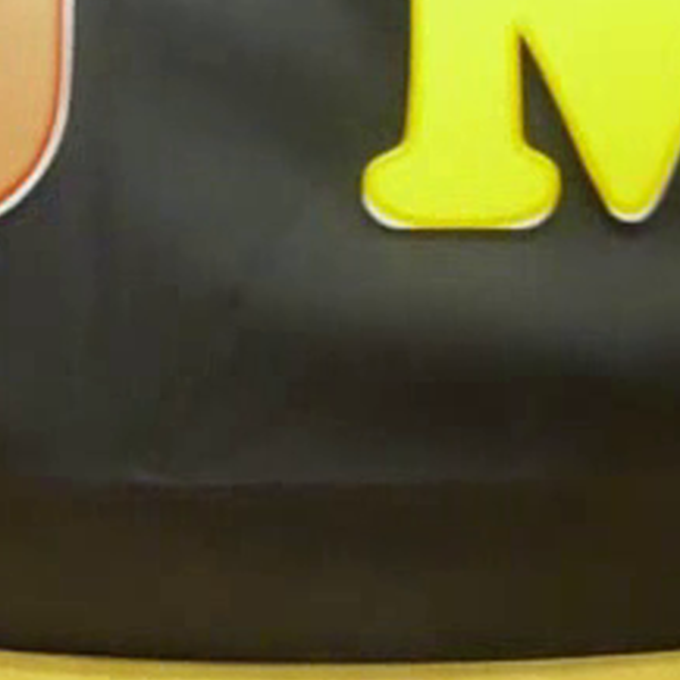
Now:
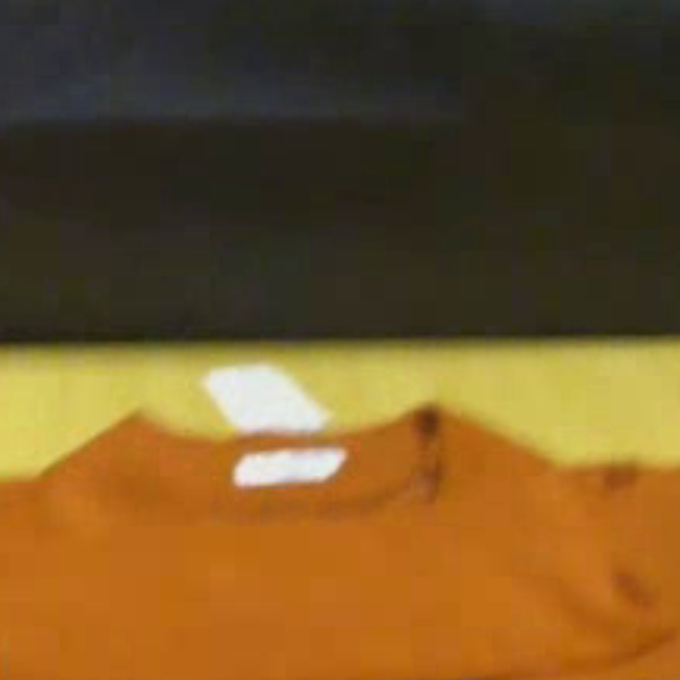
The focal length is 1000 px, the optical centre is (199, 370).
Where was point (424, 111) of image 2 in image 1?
[562, 459]
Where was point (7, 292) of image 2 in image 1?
[187, 616]
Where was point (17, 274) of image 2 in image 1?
[196, 601]
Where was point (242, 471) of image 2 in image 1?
out of view
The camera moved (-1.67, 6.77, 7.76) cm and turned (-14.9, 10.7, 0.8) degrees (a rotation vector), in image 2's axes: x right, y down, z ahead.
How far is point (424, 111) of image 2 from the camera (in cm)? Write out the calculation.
In image 1: (562, 459)
Lens distortion: too large to triangulate
Depth ≈ 53.8 cm
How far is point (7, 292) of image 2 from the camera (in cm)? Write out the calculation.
In image 1: (187, 616)
Lens distortion: too large to triangulate
Depth ≈ 59.1 cm
